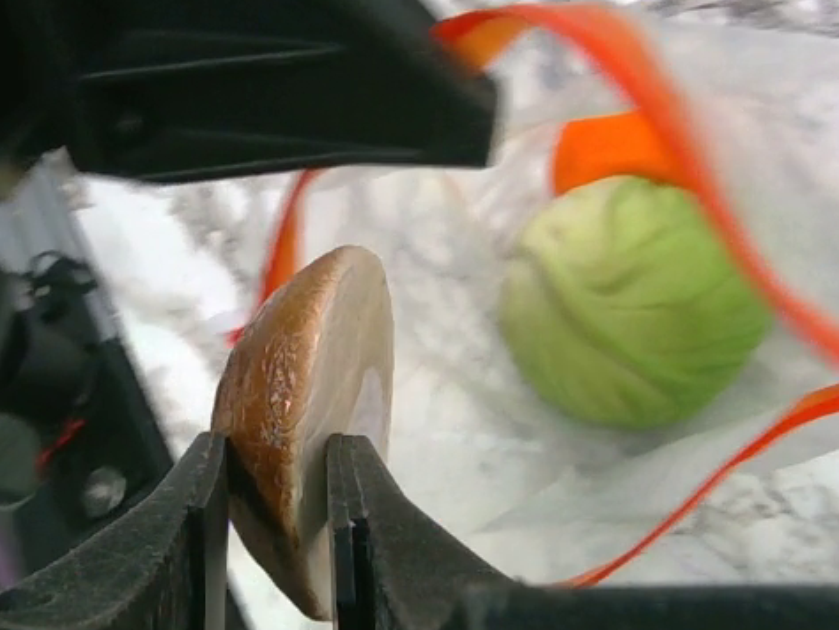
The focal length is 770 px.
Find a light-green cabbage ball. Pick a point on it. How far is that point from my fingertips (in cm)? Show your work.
Where the fingertips would meet: pixel (285, 448), depth ≈ 14.9 cm
Light-green cabbage ball: pixel (636, 321), depth ≈ 26.4 cm
Ahead = object depth - fingertip depth = 26.4 - 14.9 = 11.5 cm
Right of the fingertips ≈ 11.6 cm
Down from the fingertips ≈ -3.0 cm
Distance = sqrt(ahead^2 + right^2 + down^2) = sqrt(11.5^2 + 11.6^2 + (-3.0)^2) = 16.6 cm
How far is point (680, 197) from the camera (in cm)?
27.6
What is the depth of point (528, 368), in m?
0.292
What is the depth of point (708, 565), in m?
0.302
